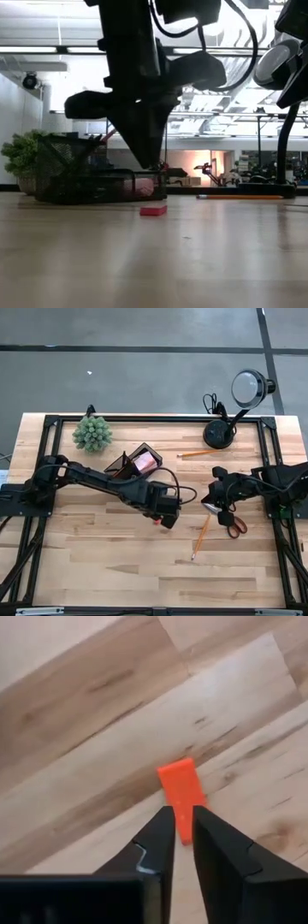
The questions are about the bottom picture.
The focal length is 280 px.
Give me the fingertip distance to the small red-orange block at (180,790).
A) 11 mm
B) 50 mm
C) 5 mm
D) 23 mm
B) 50 mm
